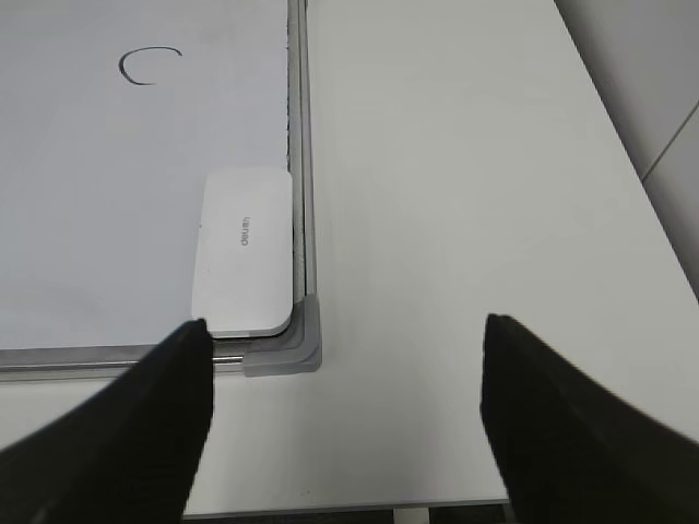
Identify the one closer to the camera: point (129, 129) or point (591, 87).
Point (129, 129)

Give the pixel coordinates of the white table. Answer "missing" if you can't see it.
(459, 195)

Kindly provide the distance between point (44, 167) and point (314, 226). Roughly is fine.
22 centimeters

